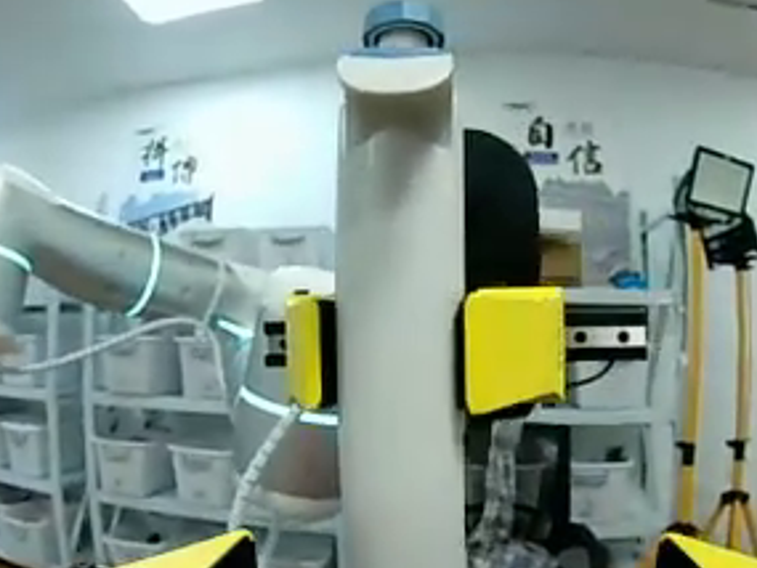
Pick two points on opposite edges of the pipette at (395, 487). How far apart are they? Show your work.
Physical size ≈ 2.3 cm
Edge pixels: (342, 488), (464, 487)
Size in the image = sqrt((464 - 342)^2 + (488 - 487)^2) = 122 px
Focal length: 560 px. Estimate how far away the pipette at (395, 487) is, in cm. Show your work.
Depth = focal length * physical size / size in the image = 560 * 2.3 / 122 = 10.6 cm
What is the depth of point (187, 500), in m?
1.929
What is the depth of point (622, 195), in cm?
241.7
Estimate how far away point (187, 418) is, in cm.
235.8
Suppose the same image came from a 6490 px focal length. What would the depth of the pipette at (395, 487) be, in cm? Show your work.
Depth = focal length * physical size / size in the image = 6490 * 2.3 / 122 = 122.4 cm
